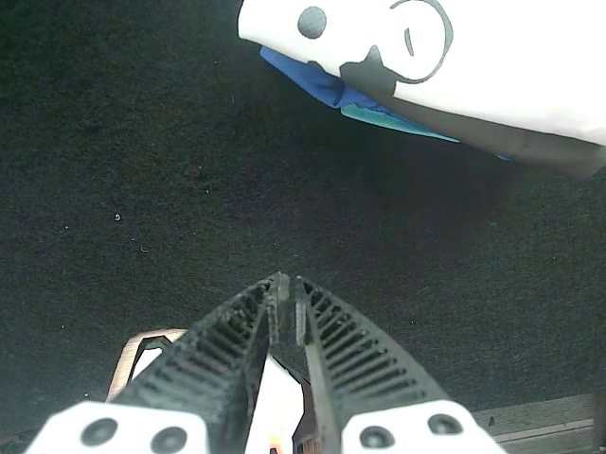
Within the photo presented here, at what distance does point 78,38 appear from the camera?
21.2 centimetres

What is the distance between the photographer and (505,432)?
0.954ft

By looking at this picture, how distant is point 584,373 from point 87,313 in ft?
1.045

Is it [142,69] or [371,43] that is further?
[142,69]

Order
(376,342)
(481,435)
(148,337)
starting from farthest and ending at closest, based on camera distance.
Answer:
(148,337), (376,342), (481,435)

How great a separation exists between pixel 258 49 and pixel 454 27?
102 mm

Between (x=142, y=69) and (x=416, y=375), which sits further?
(x=142, y=69)

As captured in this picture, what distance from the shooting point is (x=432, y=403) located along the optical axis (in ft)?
0.263

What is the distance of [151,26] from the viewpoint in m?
0.210

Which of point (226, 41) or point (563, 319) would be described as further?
point (563, 319)

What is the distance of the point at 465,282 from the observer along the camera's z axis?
0.259 m

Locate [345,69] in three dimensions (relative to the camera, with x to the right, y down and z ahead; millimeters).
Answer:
(17, -56, 158)

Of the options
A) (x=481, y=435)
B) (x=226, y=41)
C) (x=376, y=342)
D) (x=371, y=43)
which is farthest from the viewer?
(x=226, y=41)

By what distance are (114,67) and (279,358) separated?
0.186 metres

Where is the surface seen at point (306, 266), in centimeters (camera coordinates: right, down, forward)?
(0.5, 2.6, 24.9)

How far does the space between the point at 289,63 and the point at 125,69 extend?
0.085 meters

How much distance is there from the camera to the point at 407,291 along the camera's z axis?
0.256 m

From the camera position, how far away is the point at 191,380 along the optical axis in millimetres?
89

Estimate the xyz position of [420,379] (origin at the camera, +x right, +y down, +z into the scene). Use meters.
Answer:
(0.026, 0.033, 0.090)

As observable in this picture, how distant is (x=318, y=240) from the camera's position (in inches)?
9.65

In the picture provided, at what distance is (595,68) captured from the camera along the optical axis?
5.71 inches

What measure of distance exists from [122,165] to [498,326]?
241 millimetres
